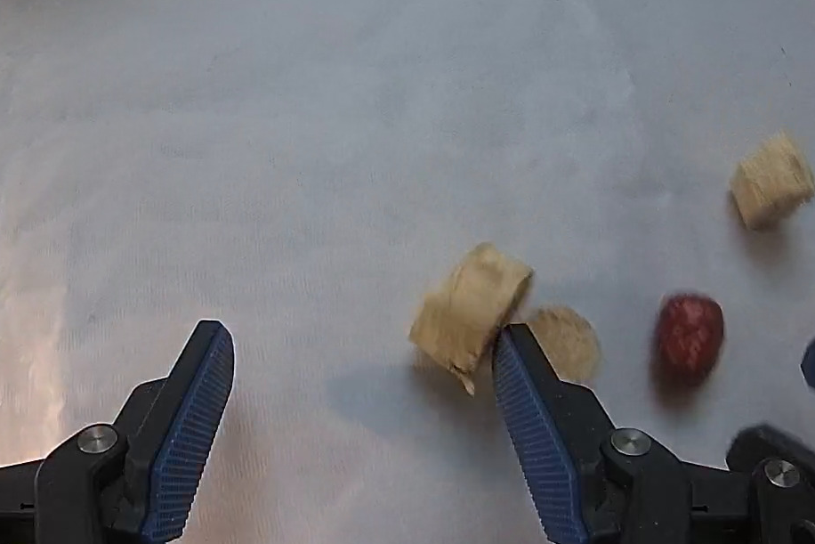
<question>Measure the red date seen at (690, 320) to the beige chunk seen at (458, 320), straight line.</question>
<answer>About 70 millimeters, straight-line.</answer>
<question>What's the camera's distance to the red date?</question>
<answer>Roughly 128 millimeters from the viewpoint.</answer>
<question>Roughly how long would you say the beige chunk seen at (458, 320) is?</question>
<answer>29 millimeters, roughly.</answer>
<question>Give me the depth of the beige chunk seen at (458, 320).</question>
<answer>Depth: 116 millimeters.</answer>
